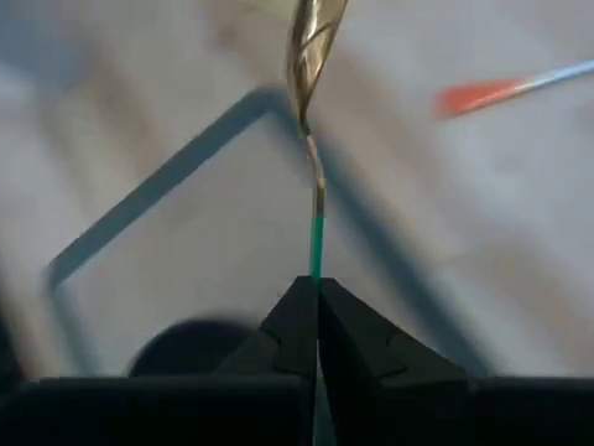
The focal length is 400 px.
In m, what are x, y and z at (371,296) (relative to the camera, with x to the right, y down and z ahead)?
(0.050, 0.050, 0.272)

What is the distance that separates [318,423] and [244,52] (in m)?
0.293

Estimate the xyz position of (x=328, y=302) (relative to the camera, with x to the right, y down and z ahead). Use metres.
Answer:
(0.007, 0.017, 0.088)

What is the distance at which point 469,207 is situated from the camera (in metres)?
0.264

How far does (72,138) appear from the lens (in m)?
0.382

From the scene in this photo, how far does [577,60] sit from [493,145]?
0.072m

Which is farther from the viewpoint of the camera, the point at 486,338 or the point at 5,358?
the point at 5,358

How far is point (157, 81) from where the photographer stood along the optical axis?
36.0cm

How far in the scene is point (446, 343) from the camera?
0.833 ft

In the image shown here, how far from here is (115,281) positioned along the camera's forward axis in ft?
1.110

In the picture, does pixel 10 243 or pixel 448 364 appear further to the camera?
pixel 10 243

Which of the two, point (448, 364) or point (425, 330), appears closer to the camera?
point (448, 364)

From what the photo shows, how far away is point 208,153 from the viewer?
0.331 metres

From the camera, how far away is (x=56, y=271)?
36.1cm

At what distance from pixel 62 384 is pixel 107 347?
0.340 meters

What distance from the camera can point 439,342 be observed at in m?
0.255

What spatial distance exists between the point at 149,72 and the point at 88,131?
0.273ft

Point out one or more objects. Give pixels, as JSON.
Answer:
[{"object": "metal spoon", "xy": [317, 50]}]
